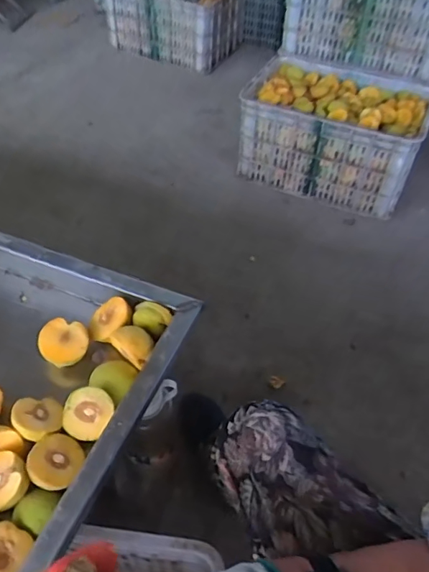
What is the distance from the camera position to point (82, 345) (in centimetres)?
61.3

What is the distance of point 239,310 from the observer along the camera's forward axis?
1.225m

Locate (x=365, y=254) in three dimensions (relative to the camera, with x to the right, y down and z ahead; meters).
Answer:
(0.429, -0.090, 1.371)

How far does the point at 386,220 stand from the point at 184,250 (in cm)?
61.0

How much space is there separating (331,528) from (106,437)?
0.797 feet

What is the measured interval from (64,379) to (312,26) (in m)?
1.363

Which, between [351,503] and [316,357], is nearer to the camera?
[351,503]

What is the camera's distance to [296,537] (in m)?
0.449

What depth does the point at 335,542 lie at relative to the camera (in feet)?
1.428

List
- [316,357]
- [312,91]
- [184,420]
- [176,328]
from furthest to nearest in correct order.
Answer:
[312,91], [316,357], [184,420], [176,328]

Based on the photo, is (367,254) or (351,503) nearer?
(351,503)

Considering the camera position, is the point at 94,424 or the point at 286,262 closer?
the point at 94,424

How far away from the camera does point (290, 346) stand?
1147mm

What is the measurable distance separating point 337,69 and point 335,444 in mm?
1130

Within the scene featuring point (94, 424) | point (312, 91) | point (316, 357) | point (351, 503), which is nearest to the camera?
point (351, 503)

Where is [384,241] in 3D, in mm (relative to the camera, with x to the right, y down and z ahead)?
(491, -129, 1397)

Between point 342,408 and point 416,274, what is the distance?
48.3cm

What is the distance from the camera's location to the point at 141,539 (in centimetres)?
60.1

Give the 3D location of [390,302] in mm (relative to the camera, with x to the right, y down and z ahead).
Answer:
(460, 43, 1254)

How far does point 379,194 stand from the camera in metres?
1.400

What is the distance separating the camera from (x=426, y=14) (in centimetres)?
129.4

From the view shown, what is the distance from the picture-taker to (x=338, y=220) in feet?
4.760

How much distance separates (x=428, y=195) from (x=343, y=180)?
12.05 inches
